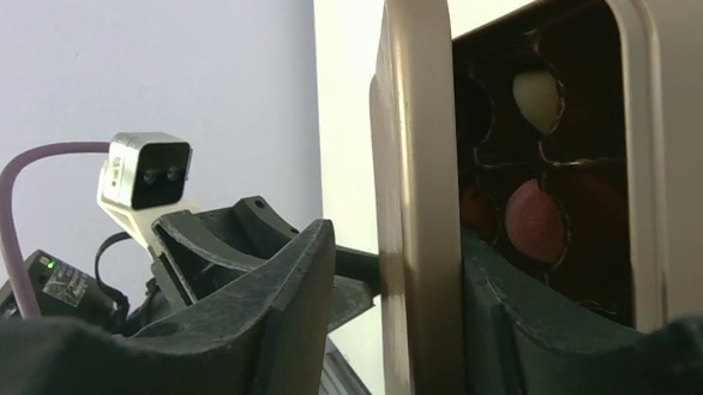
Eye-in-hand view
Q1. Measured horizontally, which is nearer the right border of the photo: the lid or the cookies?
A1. the cookies

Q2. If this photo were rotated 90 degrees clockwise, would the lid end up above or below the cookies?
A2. above

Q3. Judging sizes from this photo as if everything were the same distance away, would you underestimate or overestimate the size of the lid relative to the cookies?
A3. overestimate

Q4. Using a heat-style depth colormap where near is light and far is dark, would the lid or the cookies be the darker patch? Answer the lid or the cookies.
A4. the cookies

